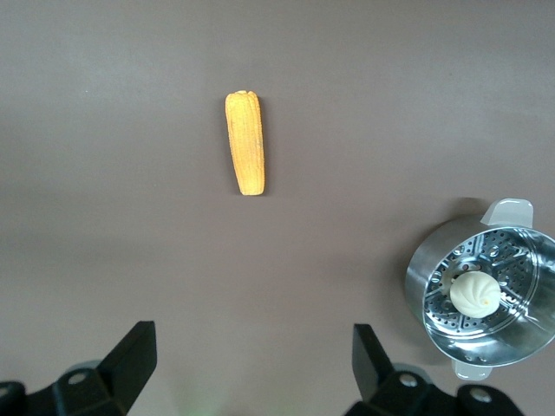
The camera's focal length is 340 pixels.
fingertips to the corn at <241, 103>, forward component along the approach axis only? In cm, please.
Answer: 33.8 cm.
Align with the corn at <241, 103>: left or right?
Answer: Left.
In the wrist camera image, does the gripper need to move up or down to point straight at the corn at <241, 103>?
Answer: Up.
